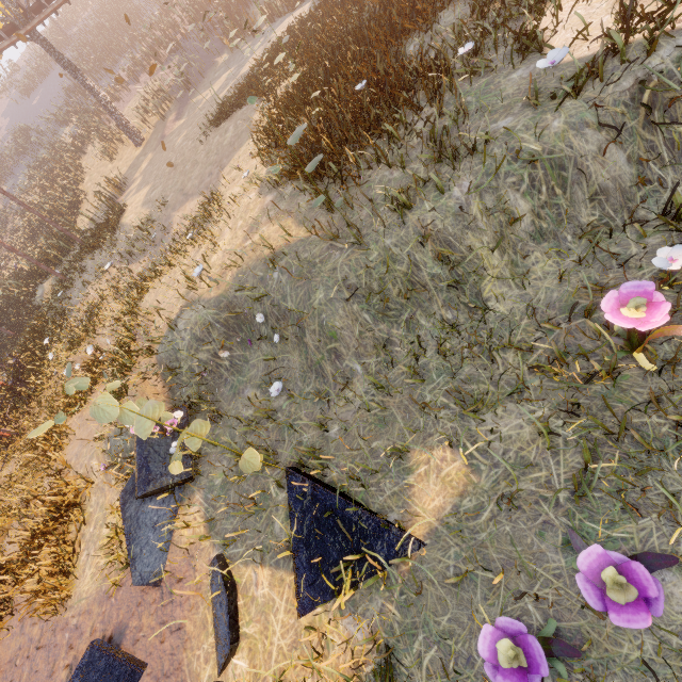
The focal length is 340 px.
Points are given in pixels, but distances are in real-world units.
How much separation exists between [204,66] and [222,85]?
6111 mm

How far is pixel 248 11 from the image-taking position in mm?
20688

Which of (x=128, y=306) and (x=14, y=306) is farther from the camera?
(x=14, y=306)

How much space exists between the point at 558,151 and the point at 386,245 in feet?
5.97

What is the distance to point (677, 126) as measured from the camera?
3119 millimetres

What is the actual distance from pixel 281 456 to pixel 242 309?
2.36 metres

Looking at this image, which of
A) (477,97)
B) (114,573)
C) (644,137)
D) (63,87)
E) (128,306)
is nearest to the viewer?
(644,137)

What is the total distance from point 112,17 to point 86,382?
54.9m

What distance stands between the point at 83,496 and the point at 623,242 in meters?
9.28

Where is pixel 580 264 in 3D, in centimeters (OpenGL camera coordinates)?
(242, 77, -345)

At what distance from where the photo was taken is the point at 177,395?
628 centimetres

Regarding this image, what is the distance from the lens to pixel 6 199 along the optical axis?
35.9 meters

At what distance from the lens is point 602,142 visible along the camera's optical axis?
3188 mm

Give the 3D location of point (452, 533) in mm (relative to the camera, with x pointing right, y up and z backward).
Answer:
(919, -1588, -2814)

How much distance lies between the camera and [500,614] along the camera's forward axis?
2404 mm

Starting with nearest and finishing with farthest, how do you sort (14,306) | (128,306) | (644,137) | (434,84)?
(644,137) < (434,84) < (128,306) < (14,306)

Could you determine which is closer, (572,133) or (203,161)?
(572,133)

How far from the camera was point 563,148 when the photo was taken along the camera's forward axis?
3230 mm

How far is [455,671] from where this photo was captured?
2436 millimetres

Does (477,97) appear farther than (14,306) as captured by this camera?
No

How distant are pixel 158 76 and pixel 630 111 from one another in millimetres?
32325

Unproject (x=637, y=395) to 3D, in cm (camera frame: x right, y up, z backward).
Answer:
(236, -44, -271)

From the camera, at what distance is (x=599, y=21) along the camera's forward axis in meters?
3.58
